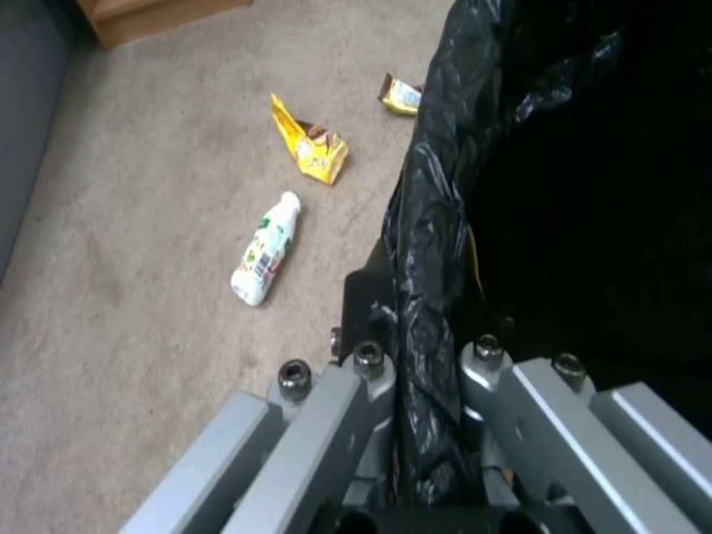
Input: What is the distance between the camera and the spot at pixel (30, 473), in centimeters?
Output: About 48cm.
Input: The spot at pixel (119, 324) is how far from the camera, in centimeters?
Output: About 56cm.
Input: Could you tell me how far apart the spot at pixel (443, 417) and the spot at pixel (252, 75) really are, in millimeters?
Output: About 814mm.
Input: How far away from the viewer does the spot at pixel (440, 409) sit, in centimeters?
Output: About 10cm.
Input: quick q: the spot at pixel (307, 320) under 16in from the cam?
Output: No.
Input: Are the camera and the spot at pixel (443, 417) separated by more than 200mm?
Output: No.
